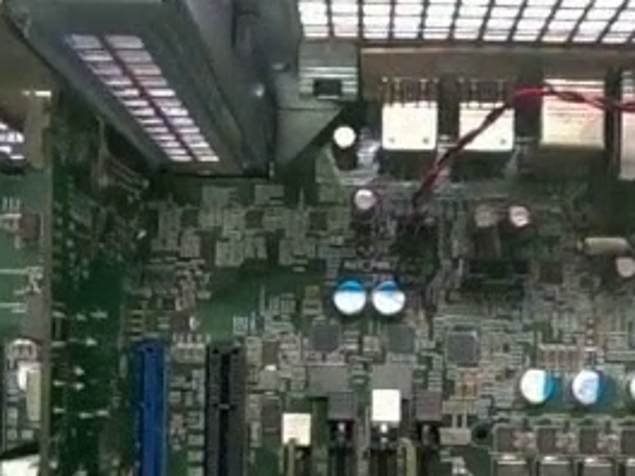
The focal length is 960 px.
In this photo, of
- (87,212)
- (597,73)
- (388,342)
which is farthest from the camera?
(388,342)

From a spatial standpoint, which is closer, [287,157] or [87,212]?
[87,212]

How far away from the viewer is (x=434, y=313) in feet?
0.773

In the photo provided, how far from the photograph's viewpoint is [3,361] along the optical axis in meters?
0.237

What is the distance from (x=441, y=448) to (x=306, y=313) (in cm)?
4.7

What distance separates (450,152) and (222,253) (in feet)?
0.208

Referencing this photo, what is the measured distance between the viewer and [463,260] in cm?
23.6

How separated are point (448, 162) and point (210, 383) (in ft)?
0.257

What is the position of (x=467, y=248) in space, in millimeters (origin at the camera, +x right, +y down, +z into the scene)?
(37, 3, 237)

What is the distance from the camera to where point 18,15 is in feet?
0.467

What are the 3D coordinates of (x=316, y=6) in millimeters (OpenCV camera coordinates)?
(0, -43, 190)

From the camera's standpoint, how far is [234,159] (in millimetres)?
229

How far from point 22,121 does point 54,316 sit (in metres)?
0.045

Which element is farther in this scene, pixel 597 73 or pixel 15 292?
pixel 15 292

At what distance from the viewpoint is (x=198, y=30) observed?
0.153 m

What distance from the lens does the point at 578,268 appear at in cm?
23.6

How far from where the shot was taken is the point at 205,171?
241 mm

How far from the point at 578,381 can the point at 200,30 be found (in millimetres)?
125

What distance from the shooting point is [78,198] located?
18.3cm

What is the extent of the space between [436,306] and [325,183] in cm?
4.1

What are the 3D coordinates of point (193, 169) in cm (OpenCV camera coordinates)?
(-3.0, -1.6, 23.8)

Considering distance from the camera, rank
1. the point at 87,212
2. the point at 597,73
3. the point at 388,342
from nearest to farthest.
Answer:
the point at 87,212, the point at 597,73, the point at 388,342
